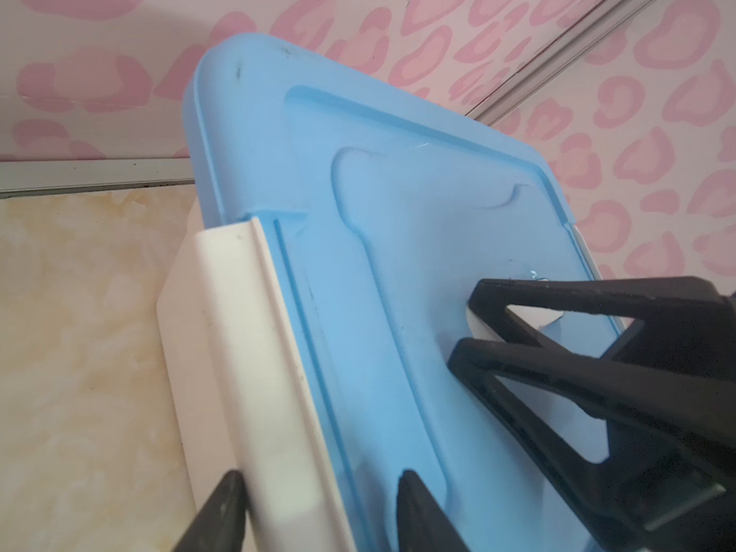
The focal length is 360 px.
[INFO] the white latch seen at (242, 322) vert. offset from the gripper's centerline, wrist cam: 4 cm up
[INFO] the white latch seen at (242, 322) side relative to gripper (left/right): left
